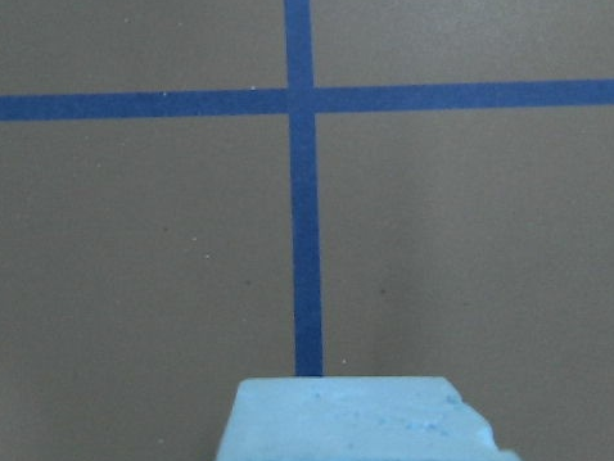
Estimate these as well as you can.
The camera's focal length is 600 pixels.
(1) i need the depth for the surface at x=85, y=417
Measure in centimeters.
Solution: roughly 21.2 cm
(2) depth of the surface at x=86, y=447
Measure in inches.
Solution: roughly 8.3 in
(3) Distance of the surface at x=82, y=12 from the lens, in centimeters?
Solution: roughly 22.6 cm
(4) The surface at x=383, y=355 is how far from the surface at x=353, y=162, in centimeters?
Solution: roughly 7.1 cm
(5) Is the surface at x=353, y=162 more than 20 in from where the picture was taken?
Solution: no
